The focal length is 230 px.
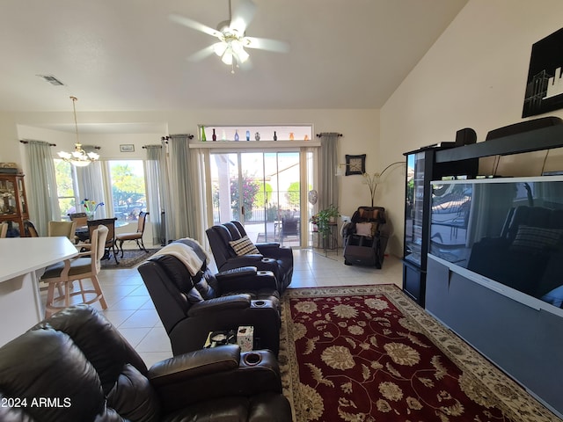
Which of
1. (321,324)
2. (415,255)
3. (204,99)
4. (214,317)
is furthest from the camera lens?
(204,99)

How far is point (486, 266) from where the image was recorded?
185 cm

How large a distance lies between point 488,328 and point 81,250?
5.33m

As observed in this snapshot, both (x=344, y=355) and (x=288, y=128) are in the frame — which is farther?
(x=288, y=128)

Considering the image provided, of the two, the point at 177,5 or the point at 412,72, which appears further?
the point at 412,72

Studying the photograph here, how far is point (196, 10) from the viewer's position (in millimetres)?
2771

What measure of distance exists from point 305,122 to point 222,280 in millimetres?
3808

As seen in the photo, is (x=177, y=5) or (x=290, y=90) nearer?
(x=177, y=5)

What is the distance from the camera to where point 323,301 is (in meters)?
2.82

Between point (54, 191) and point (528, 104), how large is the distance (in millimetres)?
8091

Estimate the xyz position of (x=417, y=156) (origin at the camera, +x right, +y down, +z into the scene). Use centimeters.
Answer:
(165, -67, 277)

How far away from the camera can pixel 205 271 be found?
7.59ft

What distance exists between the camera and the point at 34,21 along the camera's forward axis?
280 centimetres

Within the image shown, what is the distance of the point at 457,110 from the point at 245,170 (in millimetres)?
3734

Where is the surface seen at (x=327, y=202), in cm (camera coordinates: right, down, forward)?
(101, -18, 499)

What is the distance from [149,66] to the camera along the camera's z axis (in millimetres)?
3586

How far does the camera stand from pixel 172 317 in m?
1.68

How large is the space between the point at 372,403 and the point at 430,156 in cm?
234

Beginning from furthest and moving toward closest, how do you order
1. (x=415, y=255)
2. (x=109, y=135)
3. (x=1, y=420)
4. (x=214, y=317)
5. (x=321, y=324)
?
(x=109, y=135)
(x=415, y=255)
(x=321, y=324)
(x=214, y=317)
(x=1, y=420)

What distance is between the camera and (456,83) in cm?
301

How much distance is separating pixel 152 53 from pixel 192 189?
2.42 m

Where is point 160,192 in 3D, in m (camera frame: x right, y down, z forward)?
(-3.02, -0.47, 5.70)

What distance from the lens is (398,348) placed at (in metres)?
2.03
